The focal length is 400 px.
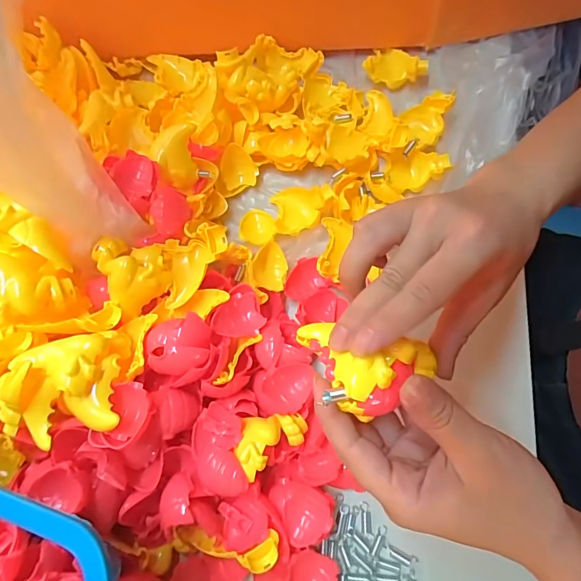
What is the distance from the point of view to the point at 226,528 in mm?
318

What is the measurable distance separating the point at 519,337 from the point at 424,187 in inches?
6.49

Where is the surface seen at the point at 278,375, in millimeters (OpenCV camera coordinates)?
(-10, 72, 339)

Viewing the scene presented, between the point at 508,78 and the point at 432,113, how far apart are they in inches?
2.94

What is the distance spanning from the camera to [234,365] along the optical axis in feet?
1.08

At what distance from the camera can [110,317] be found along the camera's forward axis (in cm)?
32.3

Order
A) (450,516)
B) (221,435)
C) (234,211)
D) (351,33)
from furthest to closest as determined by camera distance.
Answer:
(351,33)
(234,211)
(221,435)
(450,516)

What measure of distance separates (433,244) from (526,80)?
0.29 metres

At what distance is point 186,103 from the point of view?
41.2 centimetres

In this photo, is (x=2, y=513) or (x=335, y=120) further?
(x=335, y=120)

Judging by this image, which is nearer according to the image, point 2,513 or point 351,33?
point 2,513

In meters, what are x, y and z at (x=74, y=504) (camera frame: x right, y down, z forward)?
(-0.154, 0.153, 0.286)

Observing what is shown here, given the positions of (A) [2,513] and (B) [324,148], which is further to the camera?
(B) [324,148]

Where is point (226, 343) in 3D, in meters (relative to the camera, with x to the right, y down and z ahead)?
(-0.054, 0.045, 0.340)

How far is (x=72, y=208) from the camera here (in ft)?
1.04

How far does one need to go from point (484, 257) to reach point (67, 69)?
476 mm

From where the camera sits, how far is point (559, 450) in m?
0.36

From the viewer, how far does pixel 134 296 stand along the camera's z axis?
340mm

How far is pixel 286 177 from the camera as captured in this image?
1.411 feet

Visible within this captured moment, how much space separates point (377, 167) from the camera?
41.5cm

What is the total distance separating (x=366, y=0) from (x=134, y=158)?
12.05 inches

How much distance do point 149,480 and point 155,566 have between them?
7.3 cm

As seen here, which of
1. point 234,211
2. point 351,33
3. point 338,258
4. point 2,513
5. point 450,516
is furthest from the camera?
point 351,33
